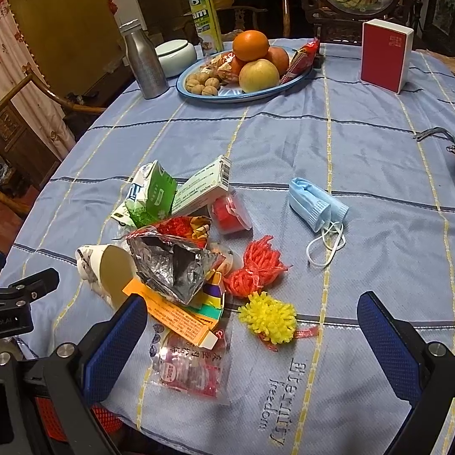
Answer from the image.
- To get to the blue face mask, must the fruit plate @ (223, 97) move right or left in the picture?
- right
- With the gripper fingers opening to 20 millimetres, is the blue face mask narrow enough to fit between them? Return a boolean.
- false
- With respect to the picture, does the blue face mask head down or up to reach the red wrapper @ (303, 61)?
- up
- In this photo, which way must the blue face mask travel vertically to reach the fruit plate @ (223, 97): up or down?
- up
- Going by the photo, to move the red wrapper to where the fruit plate @ (223, 97) is, would you go right or left?
- left
